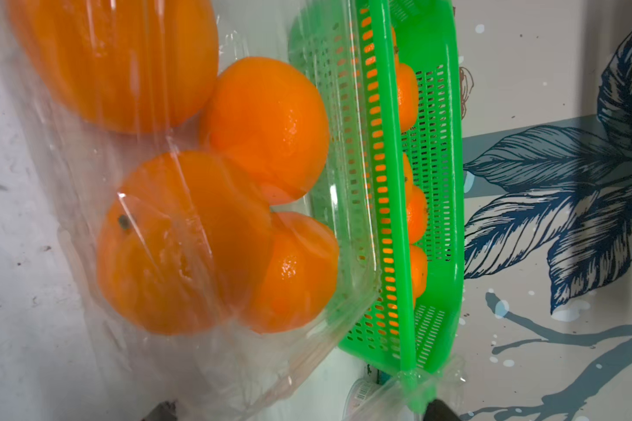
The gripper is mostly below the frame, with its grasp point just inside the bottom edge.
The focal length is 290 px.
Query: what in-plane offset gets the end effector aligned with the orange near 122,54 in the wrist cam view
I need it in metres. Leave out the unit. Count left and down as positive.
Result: (+0.064, -0.099)
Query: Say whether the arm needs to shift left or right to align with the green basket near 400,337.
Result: right
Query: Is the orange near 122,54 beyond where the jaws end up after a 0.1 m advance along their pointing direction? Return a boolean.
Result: false
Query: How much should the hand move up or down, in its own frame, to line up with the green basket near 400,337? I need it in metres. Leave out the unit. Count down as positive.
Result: +0.067
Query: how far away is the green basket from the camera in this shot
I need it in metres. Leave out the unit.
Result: 0.221
